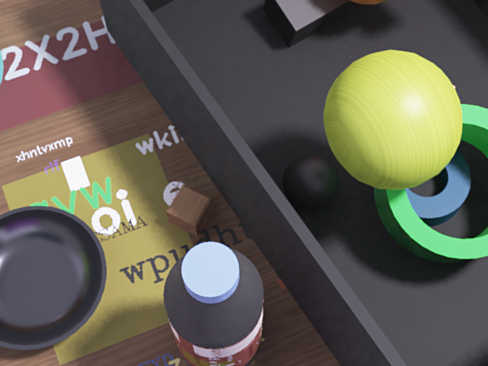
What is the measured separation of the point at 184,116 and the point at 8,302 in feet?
0.577

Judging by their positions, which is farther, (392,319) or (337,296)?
(392,319)

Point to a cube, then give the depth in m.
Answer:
[190, 210], 0.633 m

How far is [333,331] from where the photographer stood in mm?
576

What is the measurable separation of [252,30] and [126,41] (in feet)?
0.335

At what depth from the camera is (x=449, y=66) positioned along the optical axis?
698 mm

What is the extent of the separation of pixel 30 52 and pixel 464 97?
0.334 metres

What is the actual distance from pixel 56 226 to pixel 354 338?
9.08 inches

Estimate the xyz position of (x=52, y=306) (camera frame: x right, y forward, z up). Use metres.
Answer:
(-0.131, 0.627, -0.084)

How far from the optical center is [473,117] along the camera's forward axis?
23.48 inches

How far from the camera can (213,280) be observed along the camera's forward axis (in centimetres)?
47.8

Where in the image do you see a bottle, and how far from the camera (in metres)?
(215, 306), 0.494 metres

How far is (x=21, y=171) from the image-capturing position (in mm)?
670

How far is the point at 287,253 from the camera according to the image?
573 millimetres

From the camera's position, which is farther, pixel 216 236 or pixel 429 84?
pixel 216 236

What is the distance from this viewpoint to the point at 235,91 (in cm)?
69.1

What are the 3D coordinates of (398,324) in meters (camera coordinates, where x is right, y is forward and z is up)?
(0.105, 0.622, -0.096)

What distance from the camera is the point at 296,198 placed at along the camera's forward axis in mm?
629

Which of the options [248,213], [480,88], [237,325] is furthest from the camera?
[480,88]
